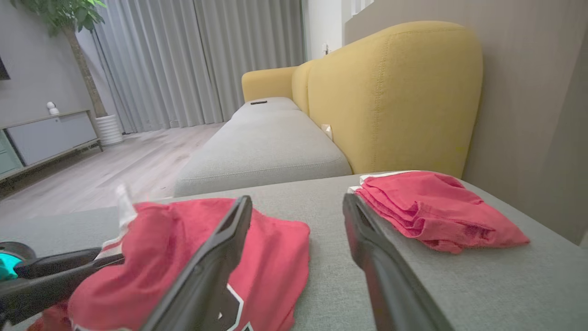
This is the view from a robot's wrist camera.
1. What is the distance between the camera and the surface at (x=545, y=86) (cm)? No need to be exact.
about 44 cm
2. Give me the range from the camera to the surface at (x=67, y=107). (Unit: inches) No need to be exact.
about 105 in
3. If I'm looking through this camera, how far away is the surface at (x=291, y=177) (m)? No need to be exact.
about 0.67 m
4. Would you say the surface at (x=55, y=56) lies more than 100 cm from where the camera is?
yes
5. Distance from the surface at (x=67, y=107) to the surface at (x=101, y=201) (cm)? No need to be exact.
about 226 cm
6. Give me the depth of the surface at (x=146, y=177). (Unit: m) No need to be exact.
about 1.71 m
